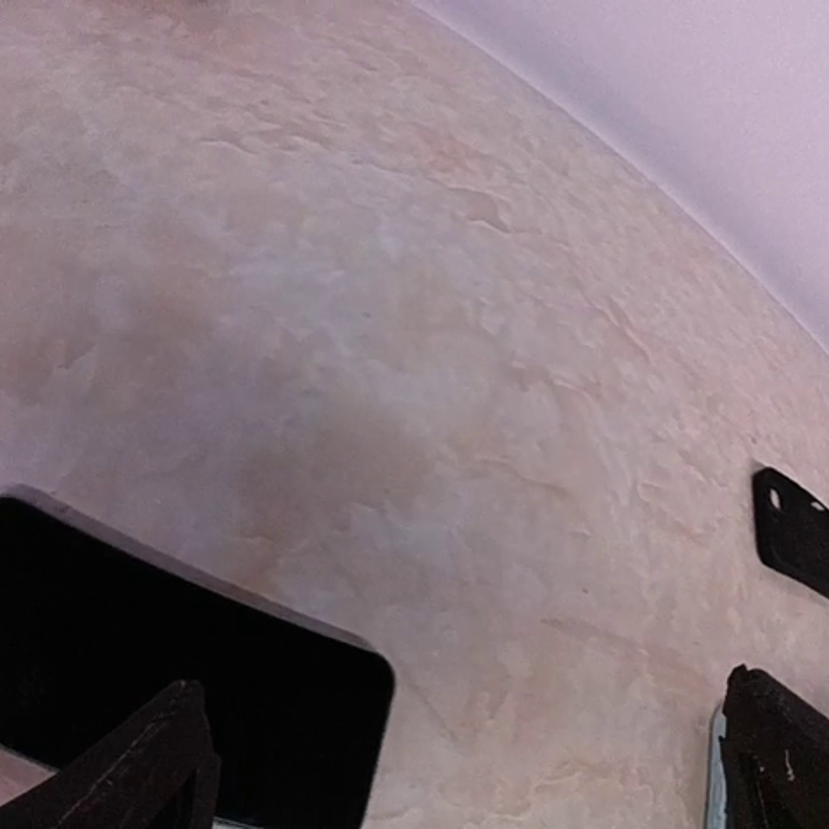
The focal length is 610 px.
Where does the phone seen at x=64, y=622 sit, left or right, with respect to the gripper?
left
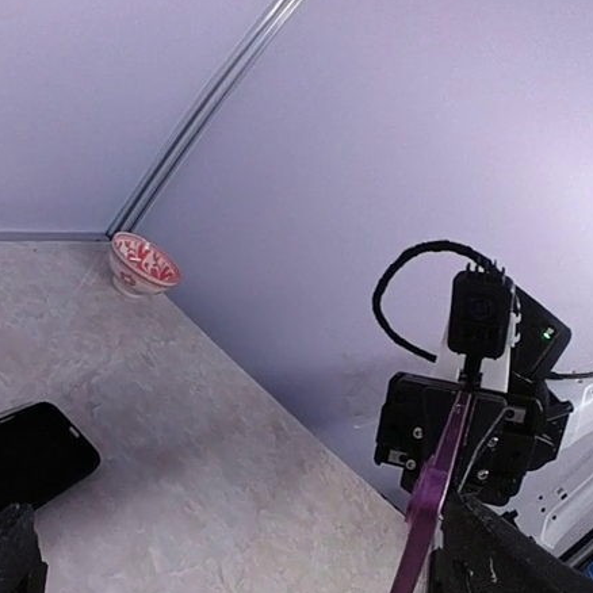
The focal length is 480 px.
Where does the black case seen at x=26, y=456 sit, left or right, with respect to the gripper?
left
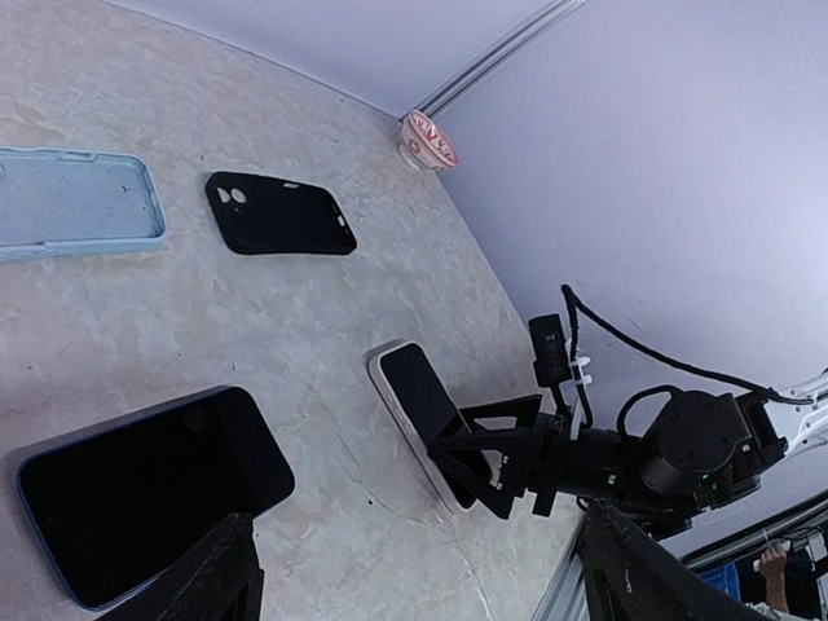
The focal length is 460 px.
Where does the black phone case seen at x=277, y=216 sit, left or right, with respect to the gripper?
left
